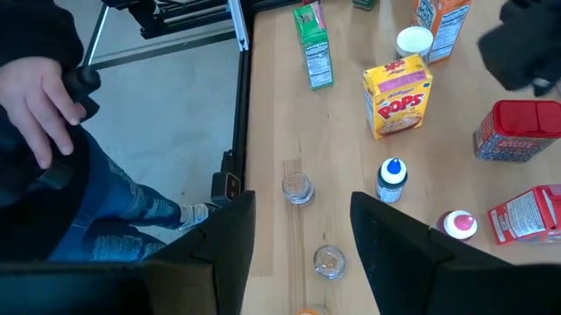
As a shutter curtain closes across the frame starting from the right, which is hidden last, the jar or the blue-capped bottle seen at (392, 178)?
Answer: the blue-capped bottle
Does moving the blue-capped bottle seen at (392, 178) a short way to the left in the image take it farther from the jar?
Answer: yes
